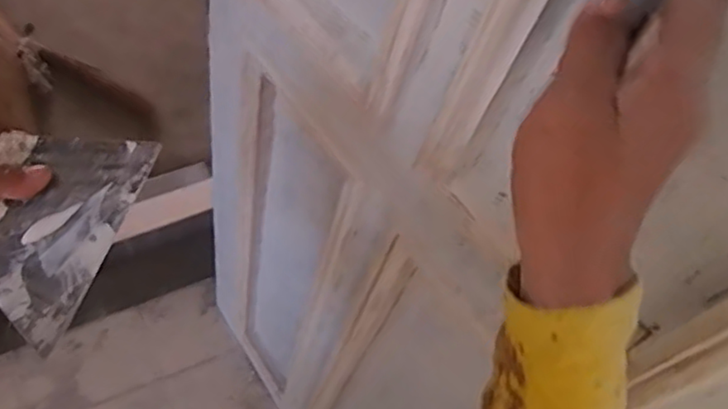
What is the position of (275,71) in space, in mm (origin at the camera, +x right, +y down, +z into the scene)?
(-101, -149, 718)

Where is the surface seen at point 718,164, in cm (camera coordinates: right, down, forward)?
(17.7, -2.2, 37.5)

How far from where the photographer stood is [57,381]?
151.5cm

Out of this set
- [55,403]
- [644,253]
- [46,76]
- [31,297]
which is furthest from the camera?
[46,76]

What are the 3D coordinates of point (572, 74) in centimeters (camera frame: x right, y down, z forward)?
(8.1, -5.3, 28.1)

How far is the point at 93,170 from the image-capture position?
1.300ft

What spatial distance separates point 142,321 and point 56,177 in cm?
133.5

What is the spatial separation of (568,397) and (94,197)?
0.283 meters

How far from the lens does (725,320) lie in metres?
0.374

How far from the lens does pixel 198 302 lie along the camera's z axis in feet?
5.567

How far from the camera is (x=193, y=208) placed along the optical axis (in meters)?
1.720

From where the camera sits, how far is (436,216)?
21.94 inches

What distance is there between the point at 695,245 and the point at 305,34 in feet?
1.221

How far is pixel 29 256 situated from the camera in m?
0.377

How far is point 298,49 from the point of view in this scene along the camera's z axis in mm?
641

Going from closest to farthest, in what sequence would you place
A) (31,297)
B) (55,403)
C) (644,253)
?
(31,297) < (644,253) < (55,403)

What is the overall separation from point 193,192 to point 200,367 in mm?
457

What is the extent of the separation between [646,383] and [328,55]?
0.363m

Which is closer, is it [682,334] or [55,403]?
[682,334]

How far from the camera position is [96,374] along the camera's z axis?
1554 mm

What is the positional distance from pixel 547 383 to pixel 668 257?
0.160m

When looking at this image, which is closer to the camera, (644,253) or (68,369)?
(644,253)

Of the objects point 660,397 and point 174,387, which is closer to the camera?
point 660,397
